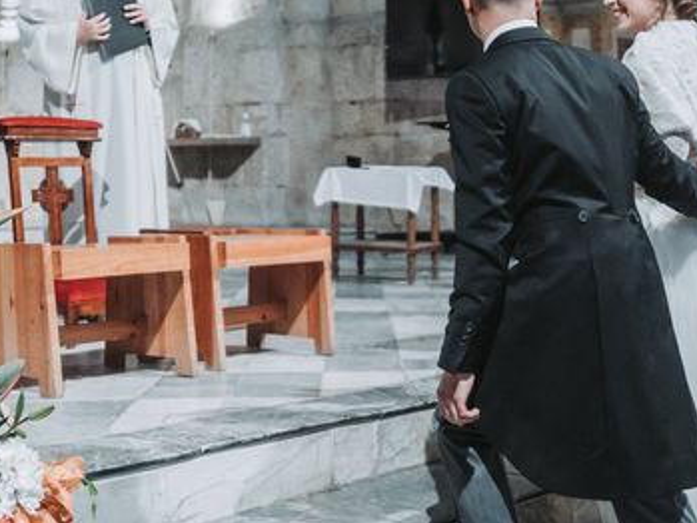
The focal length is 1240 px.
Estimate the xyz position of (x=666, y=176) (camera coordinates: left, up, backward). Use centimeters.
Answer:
(-75, 20, -293)

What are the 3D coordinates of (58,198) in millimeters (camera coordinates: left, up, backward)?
(1144, 249, -4908)

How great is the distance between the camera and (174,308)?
4292 mm

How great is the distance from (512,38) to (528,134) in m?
0.24

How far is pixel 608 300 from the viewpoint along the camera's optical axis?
265 cm

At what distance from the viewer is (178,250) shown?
407cm

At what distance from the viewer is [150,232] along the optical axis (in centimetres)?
454

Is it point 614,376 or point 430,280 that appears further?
point 430,280

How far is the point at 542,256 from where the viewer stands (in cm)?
267

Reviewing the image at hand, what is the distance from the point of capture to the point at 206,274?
14.1 ft

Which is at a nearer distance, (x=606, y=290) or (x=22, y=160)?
(x=606, y=290)

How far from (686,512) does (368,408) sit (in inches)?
45.7

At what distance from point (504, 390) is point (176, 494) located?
3.05 feet

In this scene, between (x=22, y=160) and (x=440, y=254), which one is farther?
(x=440, y=254)

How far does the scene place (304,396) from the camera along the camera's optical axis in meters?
3.99

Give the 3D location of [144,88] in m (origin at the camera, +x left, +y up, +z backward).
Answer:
(0.90, 0.76, -5.46)

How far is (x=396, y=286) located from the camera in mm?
7597

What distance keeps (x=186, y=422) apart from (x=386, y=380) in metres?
1.04

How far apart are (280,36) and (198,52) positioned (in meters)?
0.80

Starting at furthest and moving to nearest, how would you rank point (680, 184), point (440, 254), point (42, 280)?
point (440, 254), point (42, 280), point (680, 184)

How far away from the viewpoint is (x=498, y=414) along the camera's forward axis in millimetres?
2724

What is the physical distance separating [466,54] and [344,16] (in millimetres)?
1794

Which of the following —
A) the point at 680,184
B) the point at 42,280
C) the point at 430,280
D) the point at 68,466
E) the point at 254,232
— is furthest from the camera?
the point at 430,280
